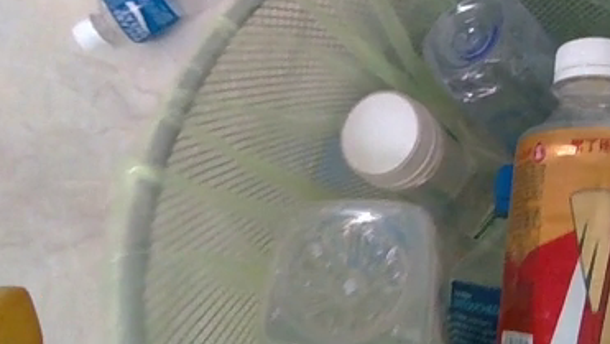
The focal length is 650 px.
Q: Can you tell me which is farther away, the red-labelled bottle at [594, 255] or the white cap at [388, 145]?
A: the white cap
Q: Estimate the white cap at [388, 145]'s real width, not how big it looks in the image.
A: about 4.5 cm
